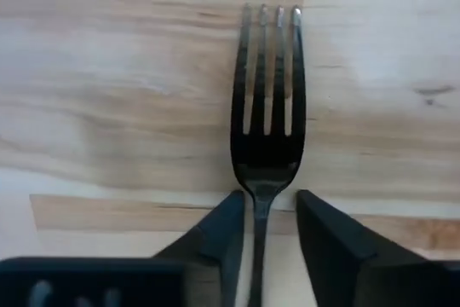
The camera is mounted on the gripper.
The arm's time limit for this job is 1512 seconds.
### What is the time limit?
1512 seconds

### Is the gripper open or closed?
The gripper is open.

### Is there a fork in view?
Yes, there is.

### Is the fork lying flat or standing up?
The fork is lying flat.

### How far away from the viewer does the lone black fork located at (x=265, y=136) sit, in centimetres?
8.7 cm.

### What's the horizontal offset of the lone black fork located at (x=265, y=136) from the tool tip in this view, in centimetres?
0.5 cm left.

